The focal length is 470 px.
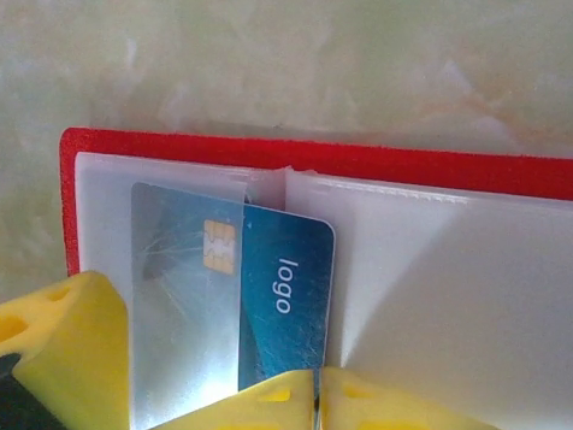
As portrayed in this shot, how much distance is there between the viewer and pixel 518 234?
0.073 meters

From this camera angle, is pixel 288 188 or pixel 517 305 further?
pixel 288 188

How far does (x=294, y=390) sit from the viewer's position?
80 millimetres

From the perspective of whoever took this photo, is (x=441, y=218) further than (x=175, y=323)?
No

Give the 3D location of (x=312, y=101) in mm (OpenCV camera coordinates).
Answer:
(5, -23, 96)

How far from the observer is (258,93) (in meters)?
0.103

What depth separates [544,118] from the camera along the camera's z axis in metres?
0.075

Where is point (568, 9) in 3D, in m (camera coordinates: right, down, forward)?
(0.044, -0.032, 0.070)

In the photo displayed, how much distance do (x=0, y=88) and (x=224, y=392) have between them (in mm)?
120

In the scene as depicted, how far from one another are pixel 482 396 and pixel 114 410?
7.2 centimetres

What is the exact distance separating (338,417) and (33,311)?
0.063m

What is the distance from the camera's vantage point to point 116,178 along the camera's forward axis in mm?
119

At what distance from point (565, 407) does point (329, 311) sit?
4.3cm

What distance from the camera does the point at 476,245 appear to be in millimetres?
76

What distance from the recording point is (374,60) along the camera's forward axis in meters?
0.088

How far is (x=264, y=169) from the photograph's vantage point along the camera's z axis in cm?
10.2

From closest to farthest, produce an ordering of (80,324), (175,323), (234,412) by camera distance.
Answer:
(234,412) → (80,324) → (175,323)

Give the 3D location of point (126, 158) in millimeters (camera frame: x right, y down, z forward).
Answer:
(-40, -14, 118)

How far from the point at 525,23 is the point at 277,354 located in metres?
0.078

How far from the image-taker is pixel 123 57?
12.2 cm

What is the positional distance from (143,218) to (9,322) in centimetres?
3.6

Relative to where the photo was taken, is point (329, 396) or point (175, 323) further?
point (175, 323)

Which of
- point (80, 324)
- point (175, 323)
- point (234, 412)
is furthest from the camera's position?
point (175, 323)
